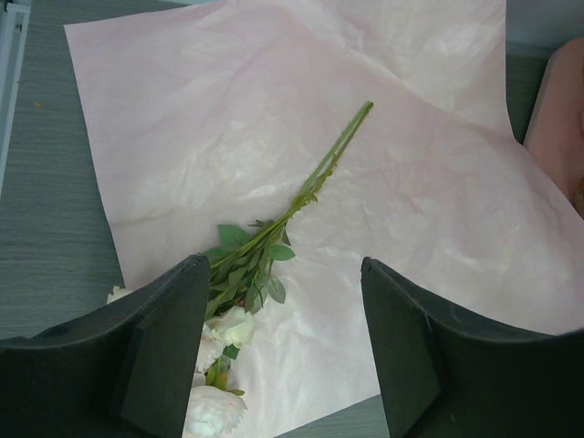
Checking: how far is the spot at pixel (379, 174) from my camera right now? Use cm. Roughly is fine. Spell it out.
forty-seven centimetres
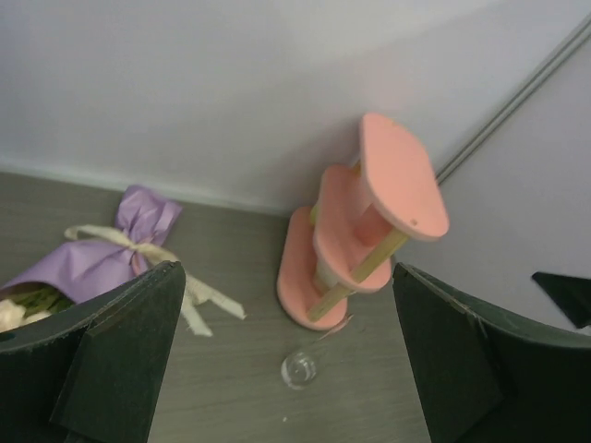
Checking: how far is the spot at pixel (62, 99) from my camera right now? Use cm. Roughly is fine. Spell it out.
sixty-six centimetres
